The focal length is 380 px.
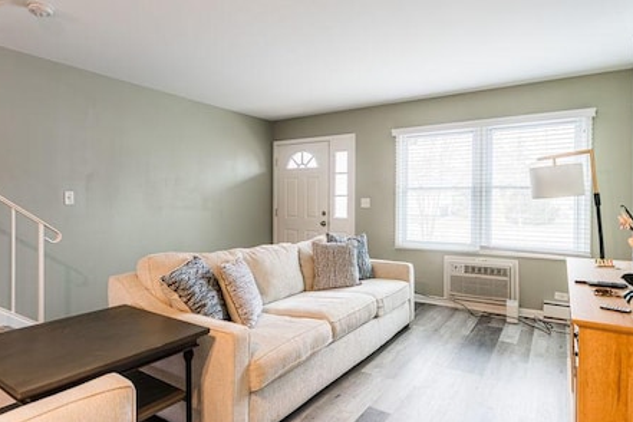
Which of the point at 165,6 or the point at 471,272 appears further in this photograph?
the point at 471,272

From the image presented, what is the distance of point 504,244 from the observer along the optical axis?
4.07 meters

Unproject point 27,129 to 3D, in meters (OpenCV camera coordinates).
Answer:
(-2.44, -0.69, 3.16)

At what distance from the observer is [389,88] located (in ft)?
13.5

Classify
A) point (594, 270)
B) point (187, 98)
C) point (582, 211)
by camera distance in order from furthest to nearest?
1. point (187, 98)
2. point (582, 211)
3. point (594, 270)

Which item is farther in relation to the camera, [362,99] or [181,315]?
[362,99]

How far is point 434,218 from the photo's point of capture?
449 cm

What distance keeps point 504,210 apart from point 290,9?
302cm

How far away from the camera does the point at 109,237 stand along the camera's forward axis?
3751 mm

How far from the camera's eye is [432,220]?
4503 mm

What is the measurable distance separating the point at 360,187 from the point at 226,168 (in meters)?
1.81

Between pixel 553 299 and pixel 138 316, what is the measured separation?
3788mm

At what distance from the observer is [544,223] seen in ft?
12.6

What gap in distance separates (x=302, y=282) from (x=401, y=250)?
1932mm

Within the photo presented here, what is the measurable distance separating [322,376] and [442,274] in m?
2.50

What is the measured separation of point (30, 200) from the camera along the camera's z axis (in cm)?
318

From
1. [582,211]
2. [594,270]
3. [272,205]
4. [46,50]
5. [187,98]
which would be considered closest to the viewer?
[594,270]

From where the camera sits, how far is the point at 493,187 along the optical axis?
4084 millimetres

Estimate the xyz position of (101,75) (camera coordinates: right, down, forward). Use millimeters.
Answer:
(-2099, -1328, 3636)

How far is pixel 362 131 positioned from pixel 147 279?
3481mm

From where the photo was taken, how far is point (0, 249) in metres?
3.02

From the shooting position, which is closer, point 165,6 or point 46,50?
point 165,6

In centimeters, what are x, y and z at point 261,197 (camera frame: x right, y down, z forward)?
(-81, -21, 561)
